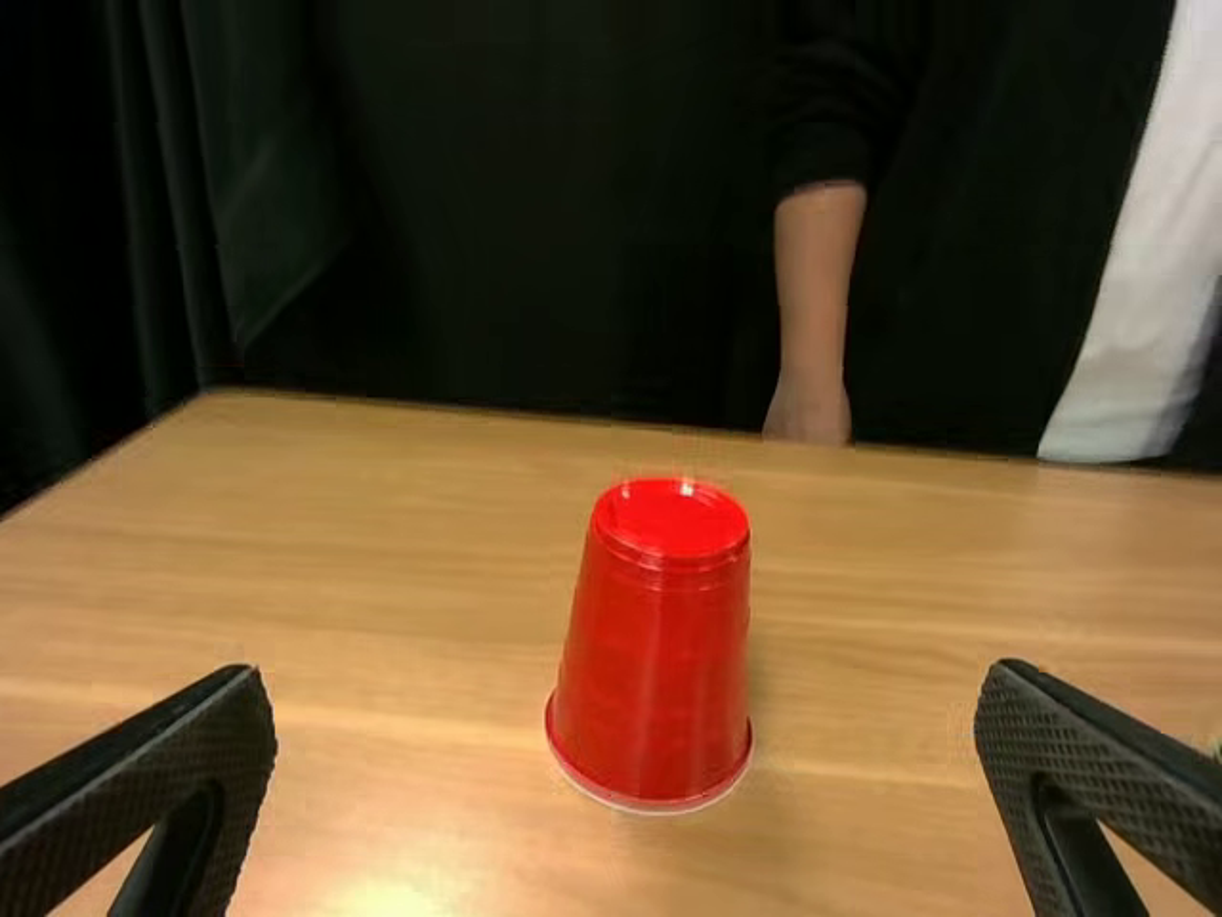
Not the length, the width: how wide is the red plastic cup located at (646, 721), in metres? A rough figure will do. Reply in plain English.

To grasp the red plastic cup located at (646, 721), the gripper must open about 0.07 m.

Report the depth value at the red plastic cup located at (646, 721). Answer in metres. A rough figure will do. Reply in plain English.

The camera is separated from the red plastic cup located at (646, 721) by 0.29 m.

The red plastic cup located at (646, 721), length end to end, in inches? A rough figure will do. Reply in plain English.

The overall length of the red plastic cup located at (646, 721) works out to 5 in.

